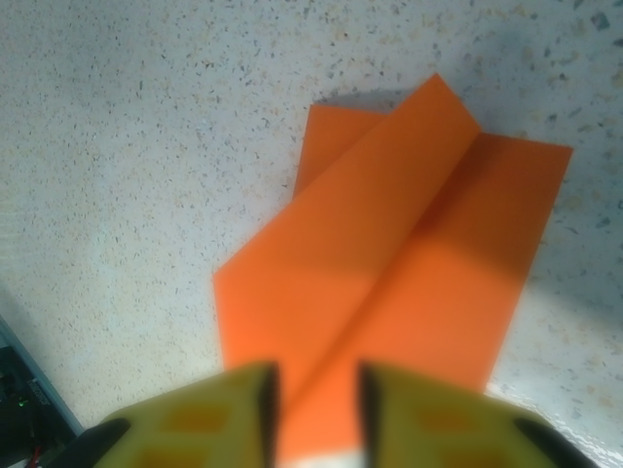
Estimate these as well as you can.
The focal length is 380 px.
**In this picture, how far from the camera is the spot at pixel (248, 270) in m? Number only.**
0.131

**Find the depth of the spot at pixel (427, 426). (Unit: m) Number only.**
0.070

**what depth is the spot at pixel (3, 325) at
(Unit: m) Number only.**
0.453

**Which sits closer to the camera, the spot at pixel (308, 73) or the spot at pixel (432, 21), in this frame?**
spot at pixel (432, 21)

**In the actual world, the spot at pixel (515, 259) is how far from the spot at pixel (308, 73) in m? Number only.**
0.105

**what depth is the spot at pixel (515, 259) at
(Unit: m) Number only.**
0.117

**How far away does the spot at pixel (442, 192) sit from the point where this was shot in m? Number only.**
0.128

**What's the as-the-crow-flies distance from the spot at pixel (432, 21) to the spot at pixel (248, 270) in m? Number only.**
0.103

